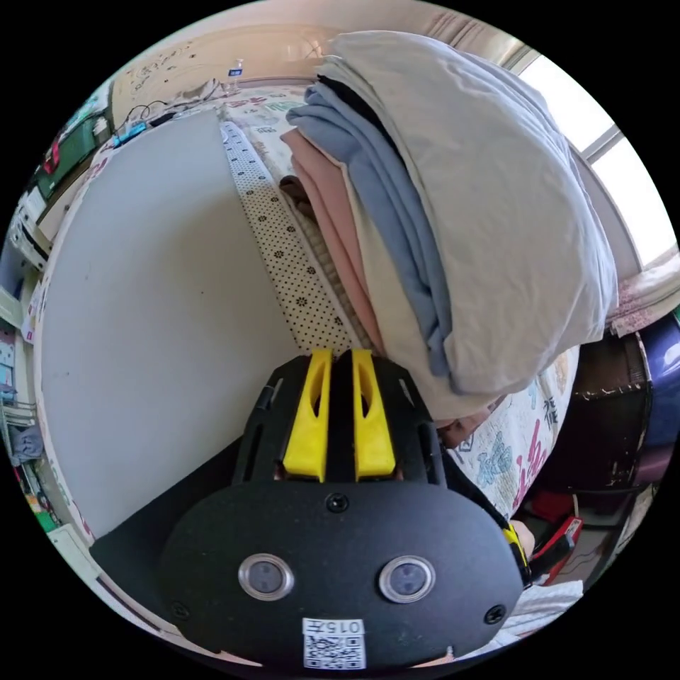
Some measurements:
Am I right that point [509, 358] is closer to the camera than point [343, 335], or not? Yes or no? Yes
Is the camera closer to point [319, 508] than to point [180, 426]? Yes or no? Yes
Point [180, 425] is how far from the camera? 13.6 cm
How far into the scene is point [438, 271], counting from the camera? 12.8 cm
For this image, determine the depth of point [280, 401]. 8.3 cm
